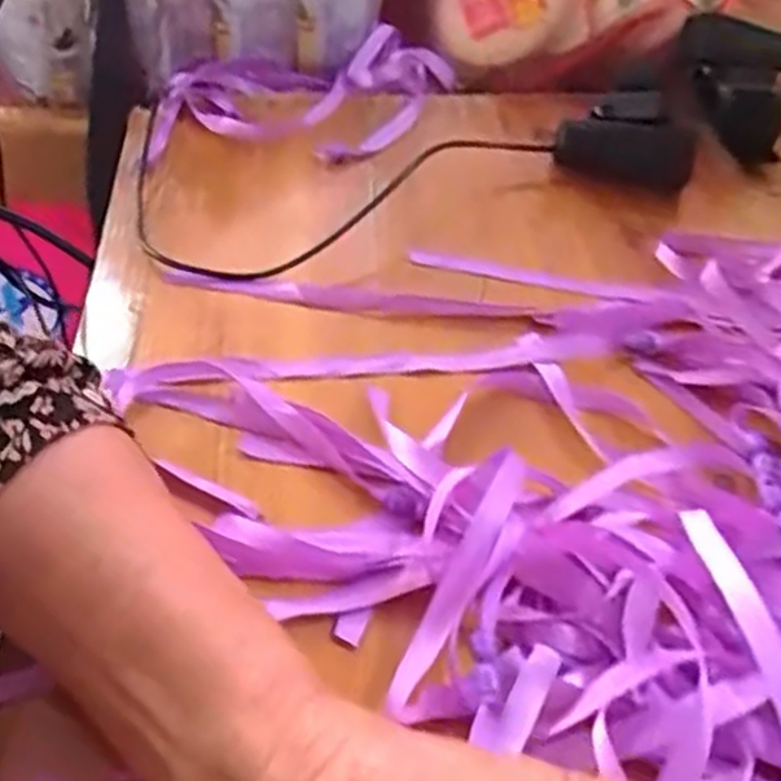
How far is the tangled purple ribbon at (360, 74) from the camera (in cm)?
54.6
